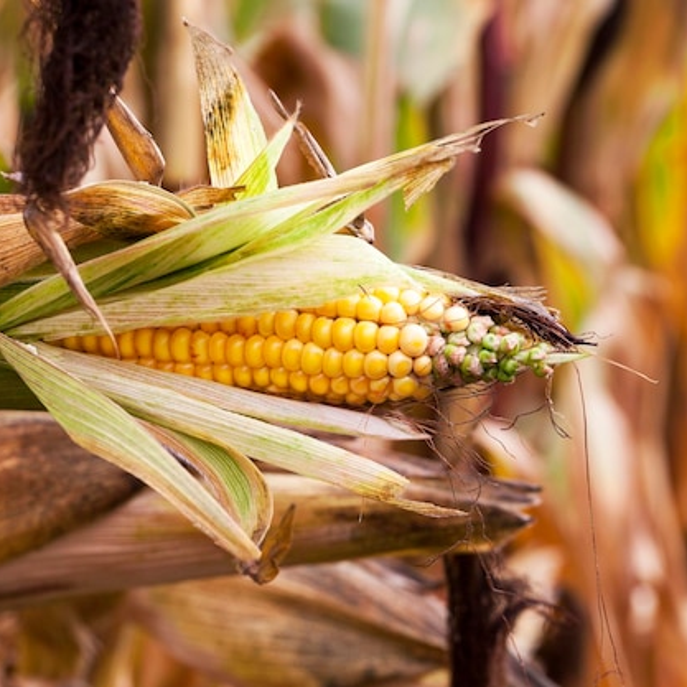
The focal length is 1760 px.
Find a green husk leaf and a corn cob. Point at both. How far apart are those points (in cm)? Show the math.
Green husk leaf: at (234, 429), depth ≈ 50.3 cm
Corn cob: at (340, 346), depth ≈ 49.9 cm
Offset across the image ≈ 3.8 cm
Depth offset = 50.3 - 49.9 = 0.4 cm
Total distance = sqrt(offset across the image^2 + depth offset^2) = sqrt(3.8^2 + 0.4^2) = 3.8 cm
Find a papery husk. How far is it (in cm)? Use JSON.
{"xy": [191, 556], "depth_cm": 62.9}
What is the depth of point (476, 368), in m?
0.485
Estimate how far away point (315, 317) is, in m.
0.506
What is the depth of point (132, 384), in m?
0.510
